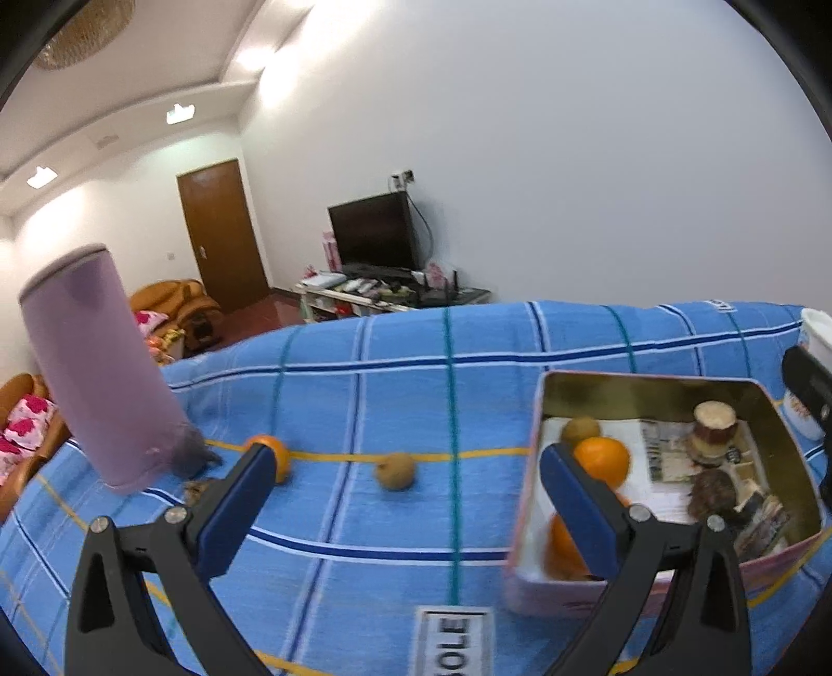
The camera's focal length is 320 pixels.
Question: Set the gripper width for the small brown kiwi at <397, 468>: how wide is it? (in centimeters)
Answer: About 2.7 cm.

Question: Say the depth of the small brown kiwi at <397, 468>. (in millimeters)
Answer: About 195 mm.

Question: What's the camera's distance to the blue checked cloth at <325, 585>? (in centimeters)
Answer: About 14.0 cm.

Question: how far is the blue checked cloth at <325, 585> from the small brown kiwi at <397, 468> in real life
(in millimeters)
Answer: About 88 mm.

